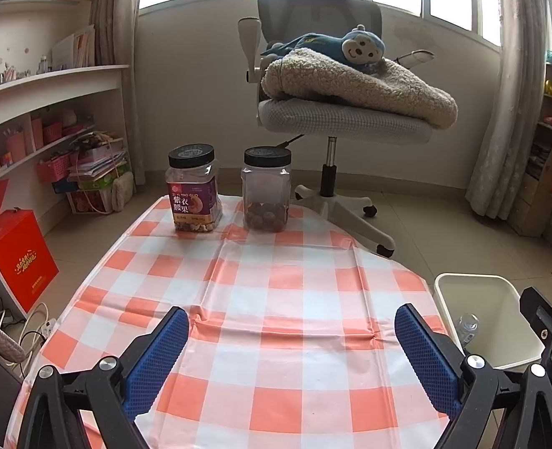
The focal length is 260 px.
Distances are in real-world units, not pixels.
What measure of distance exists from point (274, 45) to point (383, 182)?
97.9 centimetres

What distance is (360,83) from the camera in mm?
509

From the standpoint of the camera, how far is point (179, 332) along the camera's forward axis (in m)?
0.10

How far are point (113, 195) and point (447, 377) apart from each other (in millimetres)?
1407

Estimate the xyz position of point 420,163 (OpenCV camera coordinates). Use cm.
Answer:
(83.1, -36.5, 129.4)

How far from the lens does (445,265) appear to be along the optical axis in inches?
32.82

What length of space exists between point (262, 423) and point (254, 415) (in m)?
0.01

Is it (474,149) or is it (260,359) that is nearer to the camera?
(260,359)

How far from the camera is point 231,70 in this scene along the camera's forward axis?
111.1 cm

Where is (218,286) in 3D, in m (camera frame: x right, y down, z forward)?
(-0.093, 0.097, 0.395)

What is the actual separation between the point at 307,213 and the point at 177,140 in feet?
3.36

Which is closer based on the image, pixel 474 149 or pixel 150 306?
pixel 150 306

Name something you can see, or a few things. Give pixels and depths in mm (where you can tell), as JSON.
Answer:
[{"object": "checked tablecloth", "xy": [280, 295], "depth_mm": 384}, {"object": "red box", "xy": [18, 254]}]

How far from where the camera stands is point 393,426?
0.645 ft

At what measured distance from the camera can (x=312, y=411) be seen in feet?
0.74

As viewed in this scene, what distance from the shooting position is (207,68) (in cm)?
110.6

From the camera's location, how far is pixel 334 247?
1.579ft
